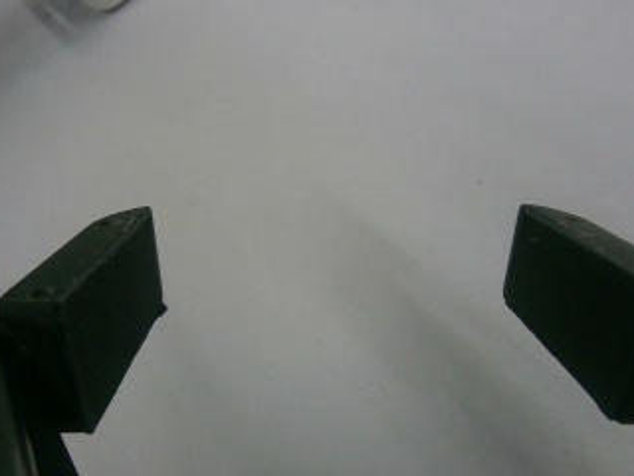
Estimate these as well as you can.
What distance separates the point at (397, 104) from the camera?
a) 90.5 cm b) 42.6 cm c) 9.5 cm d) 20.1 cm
d
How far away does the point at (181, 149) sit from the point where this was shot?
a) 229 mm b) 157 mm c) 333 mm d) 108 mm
a
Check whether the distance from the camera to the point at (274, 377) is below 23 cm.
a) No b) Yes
b
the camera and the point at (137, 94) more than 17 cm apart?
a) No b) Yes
b
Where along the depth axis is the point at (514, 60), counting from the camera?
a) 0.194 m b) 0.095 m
a
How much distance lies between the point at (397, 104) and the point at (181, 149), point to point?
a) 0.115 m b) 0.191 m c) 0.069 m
a
